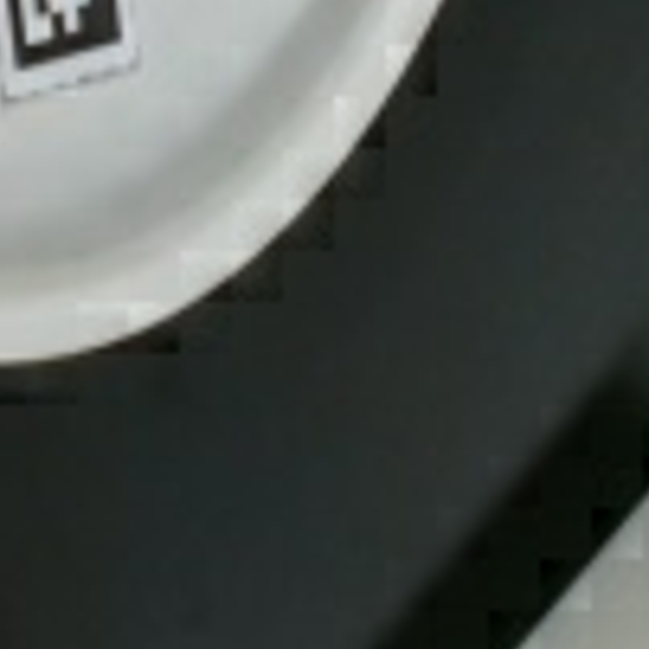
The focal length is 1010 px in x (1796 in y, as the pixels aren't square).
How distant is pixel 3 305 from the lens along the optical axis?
0.602ft

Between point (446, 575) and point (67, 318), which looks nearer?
point (67, 318)

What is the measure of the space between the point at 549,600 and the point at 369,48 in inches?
3.12

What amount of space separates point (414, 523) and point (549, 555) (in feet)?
0.095

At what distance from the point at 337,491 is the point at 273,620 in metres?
0.021

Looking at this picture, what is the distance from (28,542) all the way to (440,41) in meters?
0.099

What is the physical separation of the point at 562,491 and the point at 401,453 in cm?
3.4

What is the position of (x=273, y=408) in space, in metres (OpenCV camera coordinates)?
(-0.010, 0.009, 0.204)

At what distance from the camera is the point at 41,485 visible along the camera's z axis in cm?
20.1

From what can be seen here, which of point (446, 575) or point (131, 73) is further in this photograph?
point (446, 575)

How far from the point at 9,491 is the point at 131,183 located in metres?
0.045

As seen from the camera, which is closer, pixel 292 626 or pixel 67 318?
pixel 67 318

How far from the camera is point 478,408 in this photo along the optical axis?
0.209 m

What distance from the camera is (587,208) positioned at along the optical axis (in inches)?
8.03

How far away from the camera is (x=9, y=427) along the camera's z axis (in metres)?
0.198

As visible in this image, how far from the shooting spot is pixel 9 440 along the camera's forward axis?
199 millimetres

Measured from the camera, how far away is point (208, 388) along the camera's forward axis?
201 mm

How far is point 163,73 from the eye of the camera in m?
0.184

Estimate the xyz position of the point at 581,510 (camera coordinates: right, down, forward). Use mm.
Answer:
(53, 21, 216)

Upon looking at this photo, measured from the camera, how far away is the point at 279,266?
0.199 m

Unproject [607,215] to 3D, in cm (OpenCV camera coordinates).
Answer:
(5.5, -1.2, 20.5)
